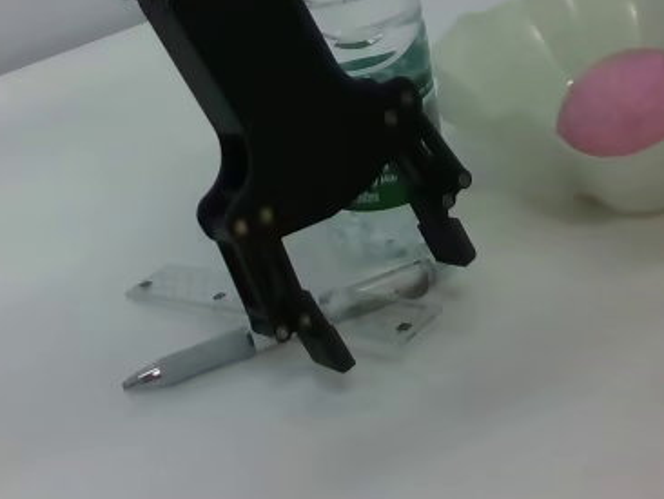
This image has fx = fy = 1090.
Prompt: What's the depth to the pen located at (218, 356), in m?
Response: 0.452 m

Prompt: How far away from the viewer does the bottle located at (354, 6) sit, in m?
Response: 0.440 m

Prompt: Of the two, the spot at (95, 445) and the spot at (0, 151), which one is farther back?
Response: the spot at (0, 151)

